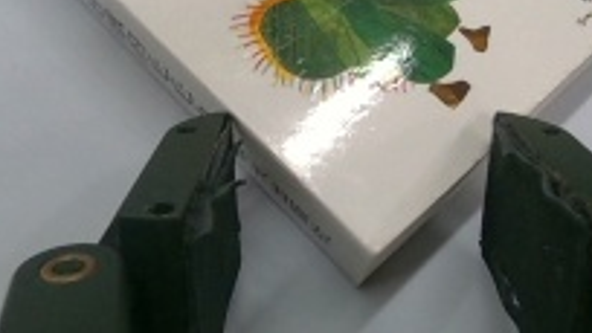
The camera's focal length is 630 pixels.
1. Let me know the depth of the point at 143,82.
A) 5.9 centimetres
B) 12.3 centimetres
B
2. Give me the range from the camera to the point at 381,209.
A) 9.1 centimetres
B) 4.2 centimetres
A
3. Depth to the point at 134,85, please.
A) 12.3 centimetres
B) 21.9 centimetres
A
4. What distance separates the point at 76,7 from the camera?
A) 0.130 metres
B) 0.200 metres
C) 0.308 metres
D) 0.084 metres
A
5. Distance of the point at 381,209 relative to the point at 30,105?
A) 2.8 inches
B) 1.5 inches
A
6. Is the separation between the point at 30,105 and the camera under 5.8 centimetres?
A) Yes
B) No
B
